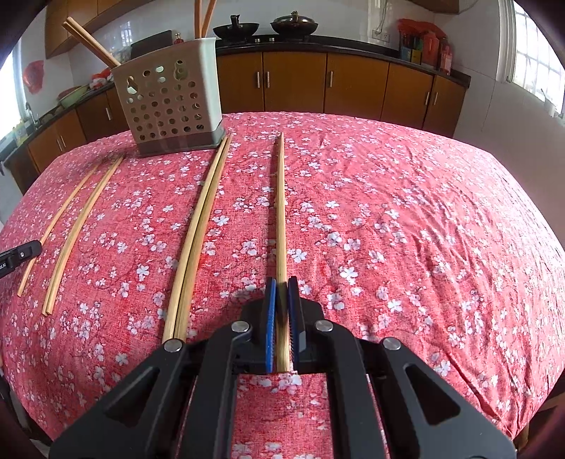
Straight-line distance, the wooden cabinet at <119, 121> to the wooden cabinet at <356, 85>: 169.0 centimetres.
